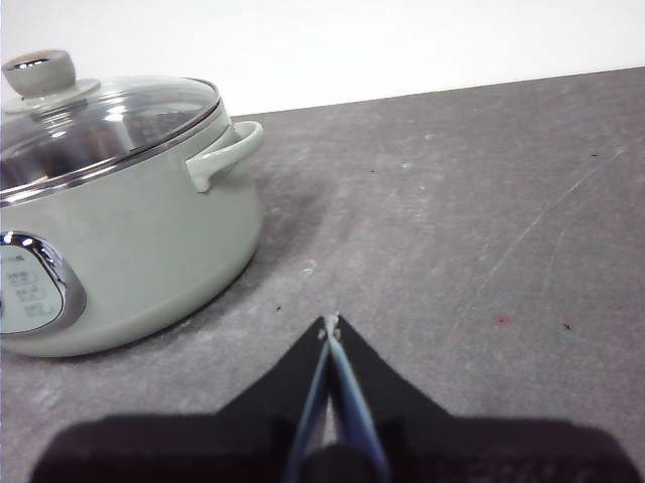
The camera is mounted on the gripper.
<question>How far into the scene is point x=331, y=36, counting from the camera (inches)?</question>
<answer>Around 28.6 inches</answer>
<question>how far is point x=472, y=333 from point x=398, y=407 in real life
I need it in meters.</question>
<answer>Around 0.221 meters</answer>
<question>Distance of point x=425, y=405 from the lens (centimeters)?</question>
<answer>Around 8.4 centimeters</answer>
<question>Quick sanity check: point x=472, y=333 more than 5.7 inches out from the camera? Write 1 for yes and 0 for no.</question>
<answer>1</answer>
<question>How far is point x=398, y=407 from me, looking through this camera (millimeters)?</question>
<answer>Around 82 millimeters</answer>
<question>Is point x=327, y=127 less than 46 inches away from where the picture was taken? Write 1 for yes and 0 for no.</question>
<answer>1</answer>
